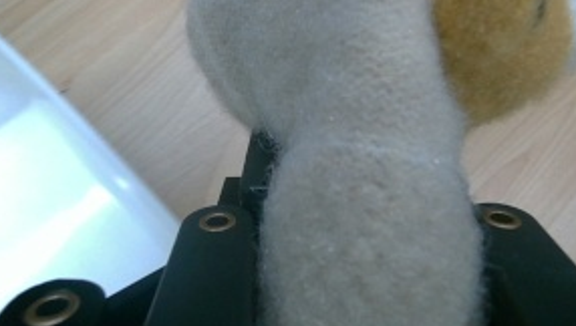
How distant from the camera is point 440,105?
0.07 meters

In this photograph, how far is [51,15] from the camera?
29.5 centimetres

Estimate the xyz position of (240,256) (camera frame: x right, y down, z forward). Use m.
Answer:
(-0.008, 0.015, 0.072)

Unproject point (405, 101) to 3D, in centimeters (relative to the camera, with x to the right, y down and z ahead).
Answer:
(1.9, -1.0, 7.1)

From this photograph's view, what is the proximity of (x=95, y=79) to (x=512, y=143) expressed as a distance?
271 millimetres

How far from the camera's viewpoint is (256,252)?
7.5cm

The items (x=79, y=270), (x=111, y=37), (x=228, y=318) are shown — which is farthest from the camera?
(x=111, y=37)

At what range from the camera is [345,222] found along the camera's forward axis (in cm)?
6.7

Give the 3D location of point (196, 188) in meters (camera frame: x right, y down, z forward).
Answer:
(-0.054, 0.015, 0.263)

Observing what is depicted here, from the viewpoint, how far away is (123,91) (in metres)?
0.28

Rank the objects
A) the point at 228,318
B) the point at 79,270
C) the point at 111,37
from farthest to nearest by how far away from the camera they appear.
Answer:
the point at 111,37 → the point at 79,270 → the point at 228,318

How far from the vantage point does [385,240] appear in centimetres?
6.5

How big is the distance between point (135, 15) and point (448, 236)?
28.4cm

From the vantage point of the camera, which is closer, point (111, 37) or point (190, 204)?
point (190, 204)

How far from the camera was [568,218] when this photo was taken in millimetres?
264

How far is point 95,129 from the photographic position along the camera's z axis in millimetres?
272

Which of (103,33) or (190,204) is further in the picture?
(103,33)

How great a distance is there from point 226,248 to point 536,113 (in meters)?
0.28

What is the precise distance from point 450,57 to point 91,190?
238 mm

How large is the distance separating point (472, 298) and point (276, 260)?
0.101ft

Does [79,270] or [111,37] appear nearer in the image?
[79,270]

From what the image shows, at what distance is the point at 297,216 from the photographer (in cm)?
7.1

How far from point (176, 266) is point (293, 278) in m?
0.02
